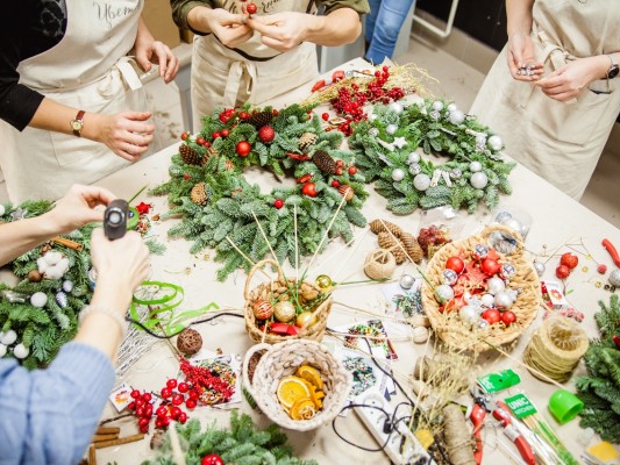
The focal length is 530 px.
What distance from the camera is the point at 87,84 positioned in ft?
5.50

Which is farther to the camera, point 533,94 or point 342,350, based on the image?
point 533,94

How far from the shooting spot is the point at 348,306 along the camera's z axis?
4.60ft

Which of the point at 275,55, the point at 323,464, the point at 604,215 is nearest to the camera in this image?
the point at 323,464

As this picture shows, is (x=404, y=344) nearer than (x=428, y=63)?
Yes

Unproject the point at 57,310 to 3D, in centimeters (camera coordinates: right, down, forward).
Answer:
(-60, 19, 126)

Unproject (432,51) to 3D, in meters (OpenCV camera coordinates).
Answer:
(0.92, -1.36, 3.99)

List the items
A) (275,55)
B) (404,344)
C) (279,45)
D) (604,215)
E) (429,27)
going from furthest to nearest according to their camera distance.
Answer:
(429,27) > (604,215) > (275,55) > (279,45) > (404,344)

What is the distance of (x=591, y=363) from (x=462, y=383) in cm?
32

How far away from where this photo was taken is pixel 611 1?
1615 millimetres

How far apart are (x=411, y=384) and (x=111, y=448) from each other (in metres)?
0.68

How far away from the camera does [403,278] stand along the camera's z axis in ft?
4.69

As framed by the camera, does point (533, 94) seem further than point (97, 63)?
Yes

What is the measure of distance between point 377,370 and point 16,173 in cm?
134

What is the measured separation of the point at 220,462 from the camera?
105 centimetres

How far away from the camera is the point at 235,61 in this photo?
1.91m

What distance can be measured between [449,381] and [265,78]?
127 cm

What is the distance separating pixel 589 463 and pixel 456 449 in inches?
11.9

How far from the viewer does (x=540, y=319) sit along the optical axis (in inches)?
55.4

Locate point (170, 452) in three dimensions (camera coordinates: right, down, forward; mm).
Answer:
(-272, 430, 1038)

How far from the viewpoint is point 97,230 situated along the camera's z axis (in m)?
1.07

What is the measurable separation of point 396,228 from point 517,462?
66 centimetres

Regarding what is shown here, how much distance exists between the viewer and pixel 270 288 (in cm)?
129
